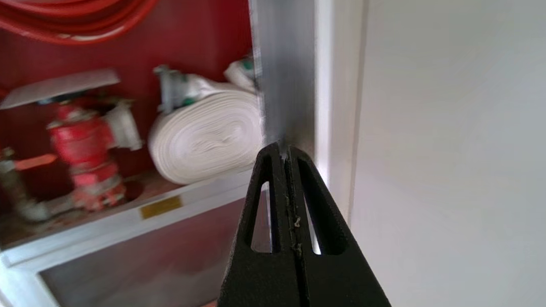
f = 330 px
* **pixel 165,164 compared to pixel 196,270, nearer:** Pixel 165,164.
* **depth of pixel 43,261:** 0.638 m.
* **pixel 130,181 z distance from camera:** 0.777 m.
* **viewer distance to pixel 229,192:** 0.790 m.
* **measured distance pixel 229,192 to pixel 130,181:** 0.243 m.
* **depth of pixel 156,272:** 0.786 m.
* **measured depth of pixel 143,29:** 0.704 m.
